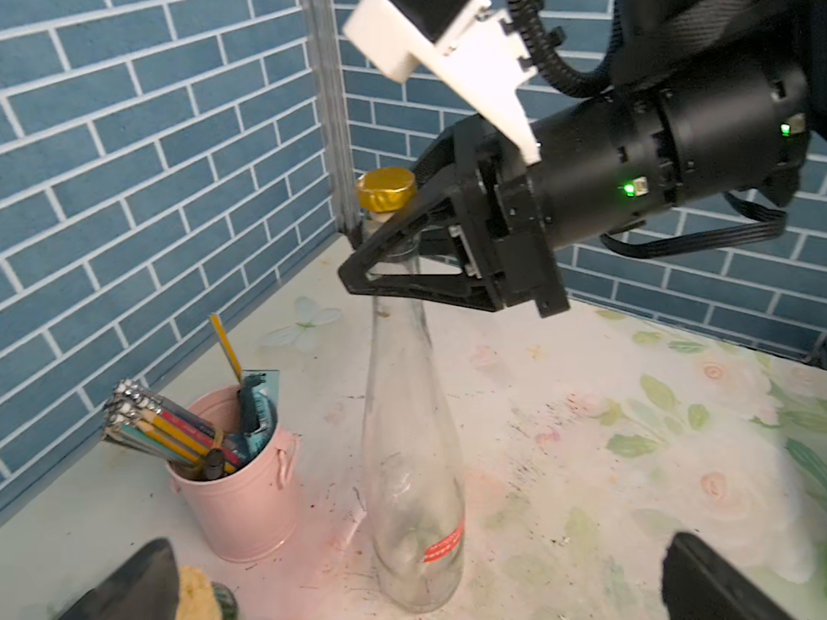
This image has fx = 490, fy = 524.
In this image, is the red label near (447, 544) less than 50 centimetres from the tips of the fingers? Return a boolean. True
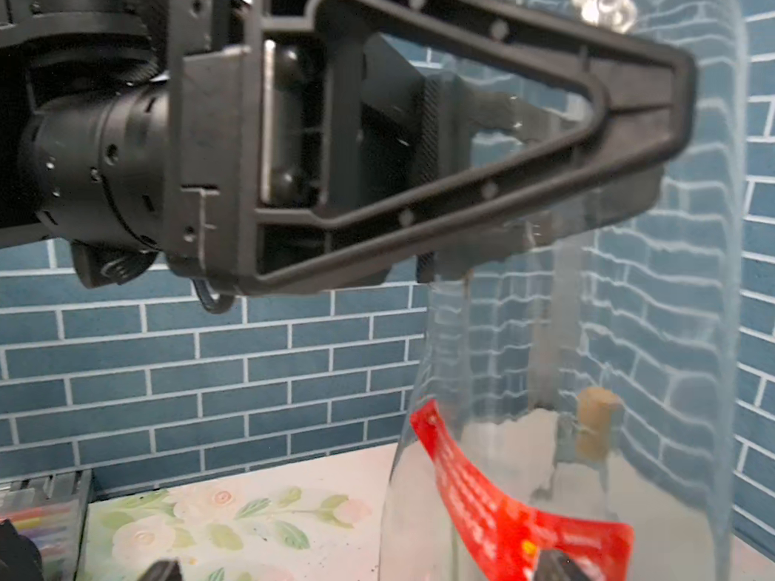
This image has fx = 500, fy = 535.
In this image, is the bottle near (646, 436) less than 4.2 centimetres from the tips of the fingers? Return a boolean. False
